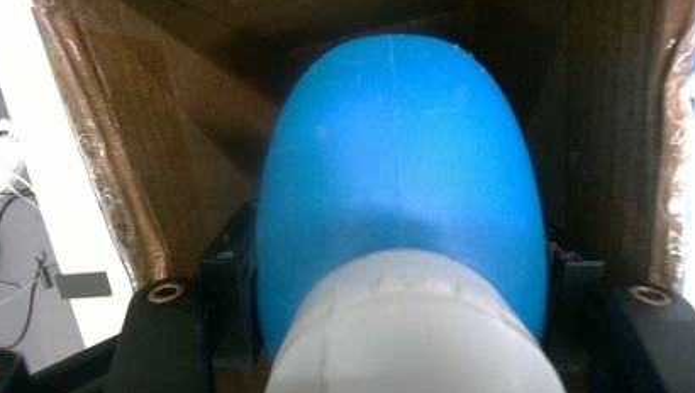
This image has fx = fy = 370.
The distance from the camera to point (x=85, y=239) is 286 millimeters.
The distance from the camera to point (x=199, y=49) is 105 millimeters.
The distance from the camera to point (x=626, y=55) is 62 millimeters.
The distance from the camera to point (x=138, y=38) is 80 millimeters.
